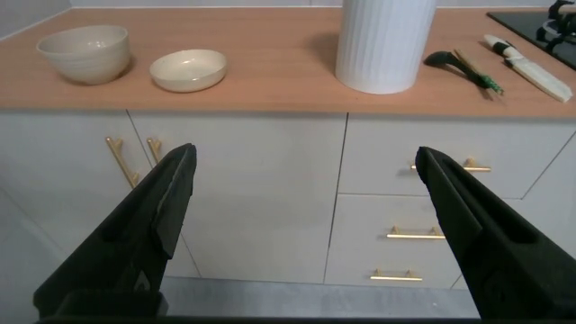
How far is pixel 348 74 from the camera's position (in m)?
0.454

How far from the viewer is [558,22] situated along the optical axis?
631mm

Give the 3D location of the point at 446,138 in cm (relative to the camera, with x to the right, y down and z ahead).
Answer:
(26.0, -3.9, 48.2)

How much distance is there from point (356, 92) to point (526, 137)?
29.2 centimetres

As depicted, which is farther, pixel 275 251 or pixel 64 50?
pixel 275 251

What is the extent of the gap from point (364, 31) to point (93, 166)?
537 mm

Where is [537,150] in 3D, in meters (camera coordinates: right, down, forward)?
(0.422, -0.019, 0.495)

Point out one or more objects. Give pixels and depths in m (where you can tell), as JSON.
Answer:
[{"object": "holder", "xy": [383, 45], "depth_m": 0.404}, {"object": "dish", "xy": [188, 69], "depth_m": 0.518}, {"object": "utensils", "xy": [468, 69], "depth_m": 0.488}, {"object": "bowl", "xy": [85, 52]}]

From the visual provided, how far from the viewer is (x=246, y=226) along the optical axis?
2.181 ft

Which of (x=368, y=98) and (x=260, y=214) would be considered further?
(x=260, y=214)

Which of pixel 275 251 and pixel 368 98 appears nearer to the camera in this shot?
pixel 368 98

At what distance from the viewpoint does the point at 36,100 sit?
0.443 meters

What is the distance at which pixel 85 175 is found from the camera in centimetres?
57.5

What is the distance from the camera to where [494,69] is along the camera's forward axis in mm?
515

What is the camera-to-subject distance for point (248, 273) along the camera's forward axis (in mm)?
814

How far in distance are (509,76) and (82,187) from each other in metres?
0.834

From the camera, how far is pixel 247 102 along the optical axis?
0.429 m

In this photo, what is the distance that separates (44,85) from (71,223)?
1.206 feet
